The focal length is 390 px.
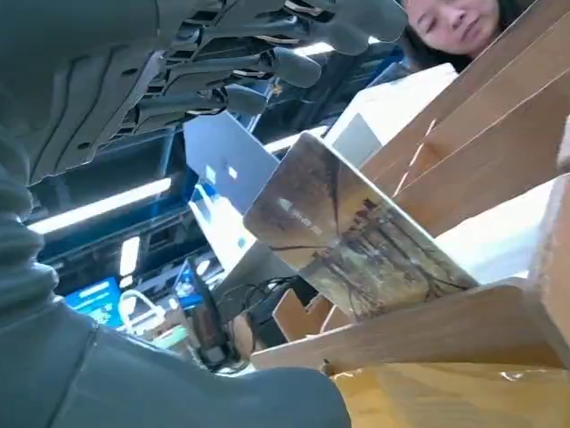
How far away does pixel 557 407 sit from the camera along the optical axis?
2.70 inches

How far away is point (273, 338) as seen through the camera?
85.7cm

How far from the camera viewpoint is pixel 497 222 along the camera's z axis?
0.121 meters

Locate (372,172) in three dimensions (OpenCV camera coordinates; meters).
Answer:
(0.067, -0.032, 0.290)

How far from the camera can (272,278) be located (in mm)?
1164

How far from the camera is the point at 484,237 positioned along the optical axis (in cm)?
12.2

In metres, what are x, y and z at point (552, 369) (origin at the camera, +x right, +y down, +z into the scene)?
(0.051, 0.030, 0.068)

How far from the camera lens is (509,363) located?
0.256 feet

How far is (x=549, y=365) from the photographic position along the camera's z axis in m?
0.069

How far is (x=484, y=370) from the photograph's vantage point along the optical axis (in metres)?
0.083

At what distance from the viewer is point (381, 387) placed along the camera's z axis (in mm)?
121
